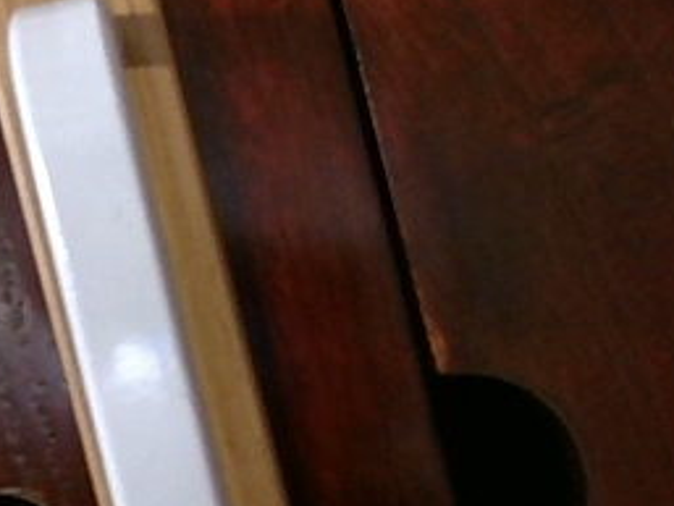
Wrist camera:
1. How far is pixel (121, 368) from me, looking through this camera? (Unit: millimeters) A rough figure will do. Answer in JSON.
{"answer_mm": 131}
2. If I'm looking through this camera, how far away is pixel (150, 439)? (Unit: millimeters) A rough figure will do. Answer in JSON.
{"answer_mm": 131}
3. the depth at pixel (457, 305)? (Unit: millimeters) A rough figure will do. Answer in JSON.
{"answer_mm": 167}
4. In terms of distance from the camera, does pixel (40, 119) exceed pixel (43, 381)? Answer in JSON.
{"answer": false}
